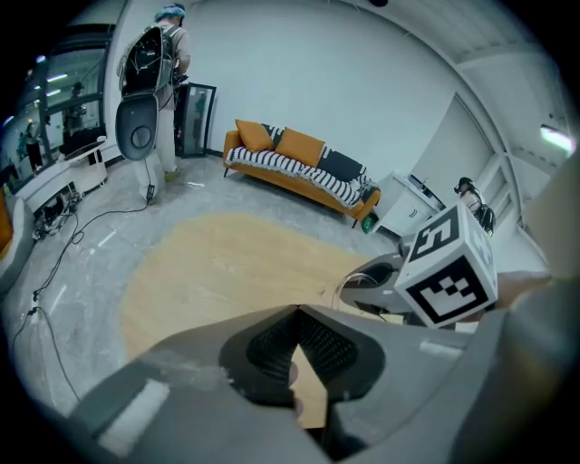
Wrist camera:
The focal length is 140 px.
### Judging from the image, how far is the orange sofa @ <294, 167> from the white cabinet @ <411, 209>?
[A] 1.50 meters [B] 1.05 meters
A

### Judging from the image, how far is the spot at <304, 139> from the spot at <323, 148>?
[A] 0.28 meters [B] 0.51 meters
A

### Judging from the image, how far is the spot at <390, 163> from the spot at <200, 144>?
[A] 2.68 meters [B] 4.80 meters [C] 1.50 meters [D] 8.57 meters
A

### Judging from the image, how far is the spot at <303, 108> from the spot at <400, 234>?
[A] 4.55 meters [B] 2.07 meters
B

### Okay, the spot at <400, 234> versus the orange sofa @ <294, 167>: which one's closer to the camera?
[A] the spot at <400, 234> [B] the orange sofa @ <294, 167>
B

